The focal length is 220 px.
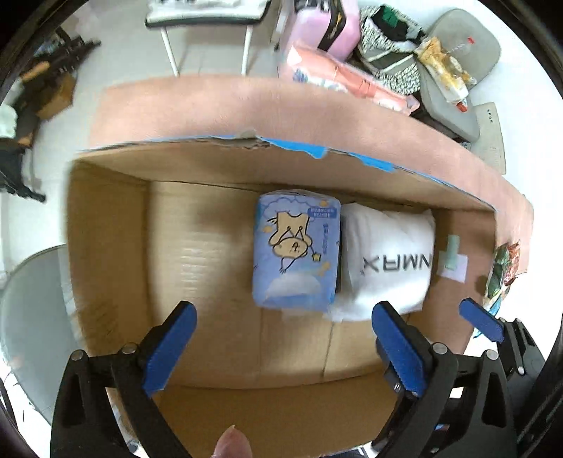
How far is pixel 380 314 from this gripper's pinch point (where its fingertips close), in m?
0.06

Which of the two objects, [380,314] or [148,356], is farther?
[380,314]

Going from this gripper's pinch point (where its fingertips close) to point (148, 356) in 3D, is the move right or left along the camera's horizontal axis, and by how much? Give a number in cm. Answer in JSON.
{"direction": "left", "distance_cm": 5.2}

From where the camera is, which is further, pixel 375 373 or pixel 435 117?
pixel 435 117

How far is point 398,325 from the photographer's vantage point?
9.0 centimetres

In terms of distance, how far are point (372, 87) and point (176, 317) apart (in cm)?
86.7

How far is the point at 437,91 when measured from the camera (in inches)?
21.63

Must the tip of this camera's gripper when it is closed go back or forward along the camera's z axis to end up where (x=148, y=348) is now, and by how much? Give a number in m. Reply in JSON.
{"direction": "back", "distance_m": 0.063}

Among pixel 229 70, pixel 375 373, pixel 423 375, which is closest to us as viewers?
pixel 423 375

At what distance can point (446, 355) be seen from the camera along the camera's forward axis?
64mm

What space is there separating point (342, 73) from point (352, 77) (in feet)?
0.13

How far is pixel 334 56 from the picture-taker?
55.7cm

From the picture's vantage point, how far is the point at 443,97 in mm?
556

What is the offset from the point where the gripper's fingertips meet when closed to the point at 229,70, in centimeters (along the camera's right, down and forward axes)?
(-24.3, -80.5, 61.2)

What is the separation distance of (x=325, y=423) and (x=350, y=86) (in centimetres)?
85.9

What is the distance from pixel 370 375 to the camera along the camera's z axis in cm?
21.5

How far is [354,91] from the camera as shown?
59.5 centimetres

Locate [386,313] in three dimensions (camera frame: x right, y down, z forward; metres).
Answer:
(0.055, 0.039, 0.100)

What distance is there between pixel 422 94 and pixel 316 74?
16.53 inches

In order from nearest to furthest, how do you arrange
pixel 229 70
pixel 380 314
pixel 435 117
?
1. pixel 380 314
2. pixel 435 117
3. pixel 229 70

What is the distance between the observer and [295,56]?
0.51 metres

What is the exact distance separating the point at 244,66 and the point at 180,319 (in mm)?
1060

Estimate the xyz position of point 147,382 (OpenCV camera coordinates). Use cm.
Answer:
(-4.9, 5.2, 5.4)

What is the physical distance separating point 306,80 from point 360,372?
0.77 meters

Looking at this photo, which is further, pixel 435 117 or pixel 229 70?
pixel 229 70

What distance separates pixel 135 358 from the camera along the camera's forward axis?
6.1 centimetres

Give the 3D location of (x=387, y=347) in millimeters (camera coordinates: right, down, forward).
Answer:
(53, 54, 90)
